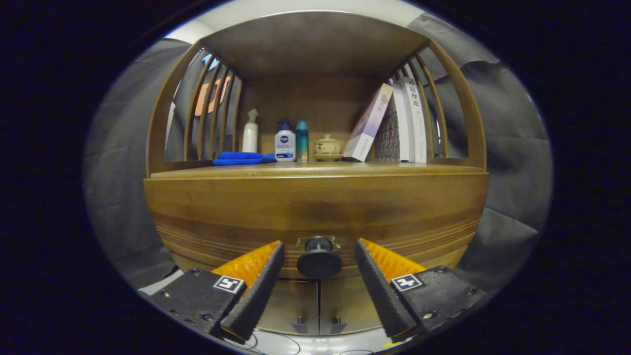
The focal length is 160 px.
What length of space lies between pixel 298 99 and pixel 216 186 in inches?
20.80

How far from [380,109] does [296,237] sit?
0.384 m

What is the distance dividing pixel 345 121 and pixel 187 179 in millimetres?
544

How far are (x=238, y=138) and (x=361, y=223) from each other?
0.535 metres

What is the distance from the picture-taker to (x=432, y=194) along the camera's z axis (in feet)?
0.523

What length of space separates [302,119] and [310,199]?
0.486m

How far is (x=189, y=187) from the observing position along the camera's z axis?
0.151m

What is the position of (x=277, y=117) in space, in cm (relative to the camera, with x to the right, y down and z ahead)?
(-16.0, -27.2, 54.5)

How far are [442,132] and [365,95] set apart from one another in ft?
1.275

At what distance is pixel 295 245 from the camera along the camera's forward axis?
0.527ft

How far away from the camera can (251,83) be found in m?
0.485

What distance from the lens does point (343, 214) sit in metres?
0.158

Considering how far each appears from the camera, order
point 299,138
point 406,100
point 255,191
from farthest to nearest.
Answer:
point 299,138
point 406,100
point 255,191

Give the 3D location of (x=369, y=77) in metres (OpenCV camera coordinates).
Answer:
(0.196, -0.466, 0.476)

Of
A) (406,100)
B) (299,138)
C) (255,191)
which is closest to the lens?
(255,191)

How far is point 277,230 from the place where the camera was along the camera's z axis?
0.159 m

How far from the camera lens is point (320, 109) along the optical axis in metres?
0.545

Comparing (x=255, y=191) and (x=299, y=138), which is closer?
(x=255, y=191)

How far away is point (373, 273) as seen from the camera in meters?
0.089

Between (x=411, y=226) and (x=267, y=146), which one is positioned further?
(x=267, y=146)

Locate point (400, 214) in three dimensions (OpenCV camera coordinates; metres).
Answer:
(0.091, 0.045, 0.161)

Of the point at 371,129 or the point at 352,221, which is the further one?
the point at 371,129

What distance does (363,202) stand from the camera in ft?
0.516
